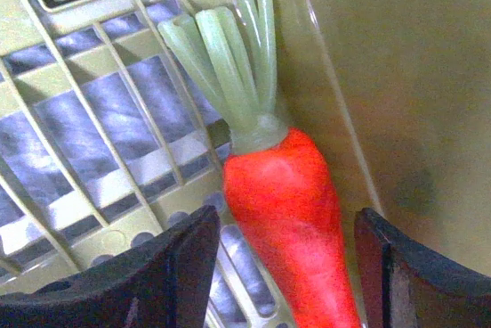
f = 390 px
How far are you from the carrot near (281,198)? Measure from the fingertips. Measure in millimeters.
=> 13 millimeters.
